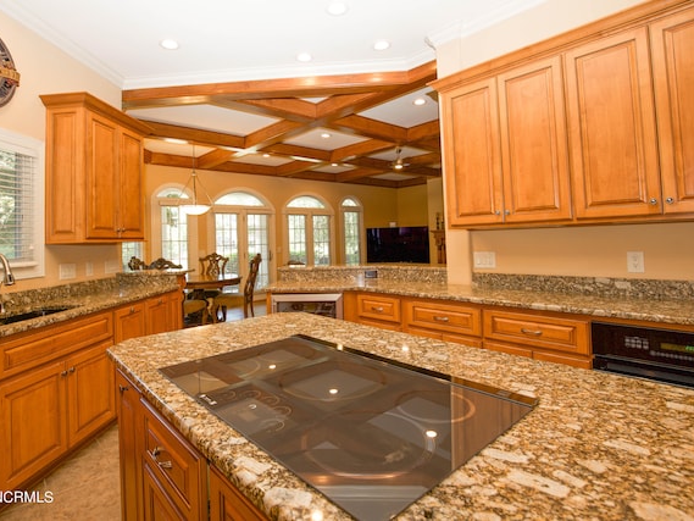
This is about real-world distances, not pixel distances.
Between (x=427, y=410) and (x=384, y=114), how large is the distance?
4.53 metres

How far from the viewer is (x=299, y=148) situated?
6.31 m

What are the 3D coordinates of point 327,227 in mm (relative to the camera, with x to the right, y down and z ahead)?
(-484, -801, 9012)

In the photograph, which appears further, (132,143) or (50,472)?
(132,143)

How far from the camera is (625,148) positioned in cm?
207

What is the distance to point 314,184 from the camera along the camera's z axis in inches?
341

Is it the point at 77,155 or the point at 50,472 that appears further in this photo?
the point at 77,155

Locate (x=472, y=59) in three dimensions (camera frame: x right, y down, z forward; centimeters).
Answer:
(96, -155, 289)

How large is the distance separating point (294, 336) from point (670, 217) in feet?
6.61

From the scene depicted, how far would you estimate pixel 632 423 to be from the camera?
2.43 feet

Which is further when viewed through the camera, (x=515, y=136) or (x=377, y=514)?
(x=515, y=136)

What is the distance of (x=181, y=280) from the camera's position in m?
3.83

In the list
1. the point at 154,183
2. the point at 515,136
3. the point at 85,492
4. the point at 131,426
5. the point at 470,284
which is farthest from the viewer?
the point at 154,183

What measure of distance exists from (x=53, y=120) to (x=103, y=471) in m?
2.47

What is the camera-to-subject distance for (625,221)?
216 centimetres

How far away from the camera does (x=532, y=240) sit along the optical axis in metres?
2.71

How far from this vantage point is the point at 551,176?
2325 millimetres

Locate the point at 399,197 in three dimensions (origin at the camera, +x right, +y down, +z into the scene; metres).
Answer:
(1.45, -1.77, 10.44)

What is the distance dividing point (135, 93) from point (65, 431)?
9.80ft

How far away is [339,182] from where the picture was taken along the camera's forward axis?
9.06 metres

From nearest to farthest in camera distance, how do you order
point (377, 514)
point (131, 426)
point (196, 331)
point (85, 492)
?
point (377, 514)
point (131, 426)
point (196, 331)
point (85, 492)

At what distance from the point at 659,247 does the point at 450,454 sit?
7.57 ft

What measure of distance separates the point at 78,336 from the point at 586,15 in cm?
376
